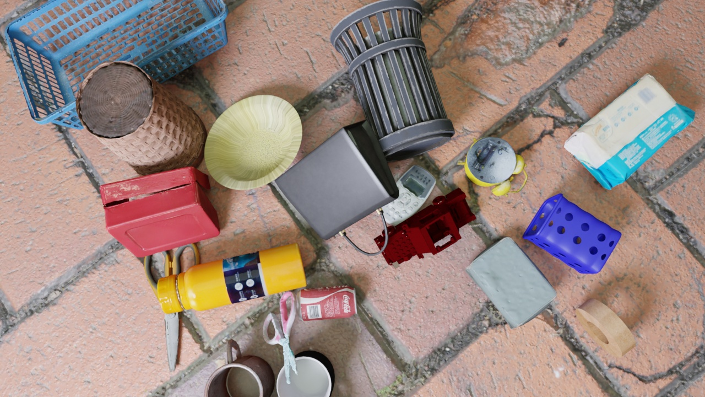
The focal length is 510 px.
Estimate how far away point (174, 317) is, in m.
0.870
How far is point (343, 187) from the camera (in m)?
0.793
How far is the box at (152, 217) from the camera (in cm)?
84.4
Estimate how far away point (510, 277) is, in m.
0.816
